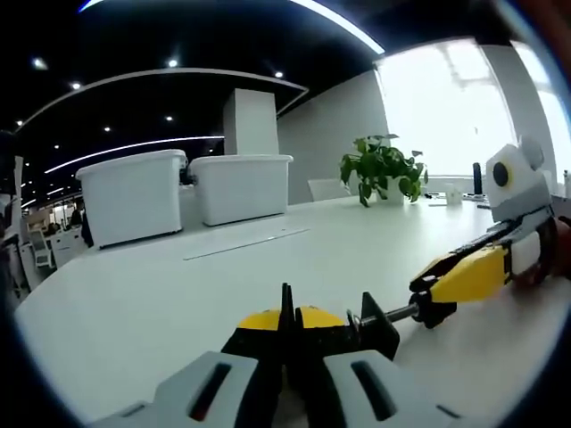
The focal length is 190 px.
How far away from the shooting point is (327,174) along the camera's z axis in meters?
3.244

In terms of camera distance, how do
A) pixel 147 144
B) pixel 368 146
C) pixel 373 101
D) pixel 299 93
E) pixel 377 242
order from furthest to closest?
pixel 147 144 → pixel 299 93 → pixel 373 101 → pixel 368 146 → pixel 377 242

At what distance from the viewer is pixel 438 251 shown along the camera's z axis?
0.708 feet

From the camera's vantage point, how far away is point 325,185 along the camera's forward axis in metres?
1.461

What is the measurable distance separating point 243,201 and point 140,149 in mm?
5176

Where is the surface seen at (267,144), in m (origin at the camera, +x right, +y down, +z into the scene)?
(-0.399, -1.218, 2.941)

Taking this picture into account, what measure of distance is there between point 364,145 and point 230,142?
2688 millimetres

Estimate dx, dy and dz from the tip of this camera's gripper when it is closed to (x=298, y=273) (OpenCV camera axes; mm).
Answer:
(11, 20, 106)

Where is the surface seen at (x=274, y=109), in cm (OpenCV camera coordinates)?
(-30.3, -193.3, 296.0)

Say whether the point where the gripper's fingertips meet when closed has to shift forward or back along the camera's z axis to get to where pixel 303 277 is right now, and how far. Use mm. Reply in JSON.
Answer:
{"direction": "forward", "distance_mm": 93}

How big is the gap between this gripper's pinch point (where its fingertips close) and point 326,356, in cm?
7.3

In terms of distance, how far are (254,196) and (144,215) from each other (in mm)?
409

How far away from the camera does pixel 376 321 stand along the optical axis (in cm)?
8.3

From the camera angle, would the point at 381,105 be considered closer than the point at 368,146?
No

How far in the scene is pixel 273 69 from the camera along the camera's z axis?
2.476 meters

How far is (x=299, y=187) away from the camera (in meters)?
3.974

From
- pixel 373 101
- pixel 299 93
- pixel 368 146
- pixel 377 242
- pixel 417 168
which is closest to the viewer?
pixel 377 242

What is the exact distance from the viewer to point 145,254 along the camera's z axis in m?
0.336

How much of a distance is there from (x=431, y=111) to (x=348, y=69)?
158.9 cm

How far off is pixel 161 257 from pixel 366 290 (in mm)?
382

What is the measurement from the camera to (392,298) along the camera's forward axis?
0.146 meters

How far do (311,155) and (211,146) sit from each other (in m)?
3.363

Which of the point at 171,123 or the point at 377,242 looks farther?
the point at 171,123

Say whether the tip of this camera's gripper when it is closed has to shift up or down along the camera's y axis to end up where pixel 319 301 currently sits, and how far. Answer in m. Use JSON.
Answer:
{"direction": "down", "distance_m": 0.029}

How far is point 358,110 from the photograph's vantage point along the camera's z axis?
241.7cm

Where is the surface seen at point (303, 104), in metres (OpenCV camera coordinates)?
(0.258, -2.341, 3.408)

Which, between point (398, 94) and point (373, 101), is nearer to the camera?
point (398, 94)
